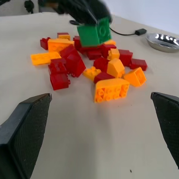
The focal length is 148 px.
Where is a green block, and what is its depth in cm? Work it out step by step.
Location: (94, 33)
Edges: (92, 25), (98, 45)
Apparent size = √((98 − 92)² + (45 − 25)²) = 21 px
True size ≈ 3.1 cm
Distance from the camera = focal length × true size / apparent size = 148 × 3.1 / 21 = 21.8 cm
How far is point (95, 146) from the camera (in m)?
0.188
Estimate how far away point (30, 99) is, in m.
0.084
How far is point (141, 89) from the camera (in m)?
0.294
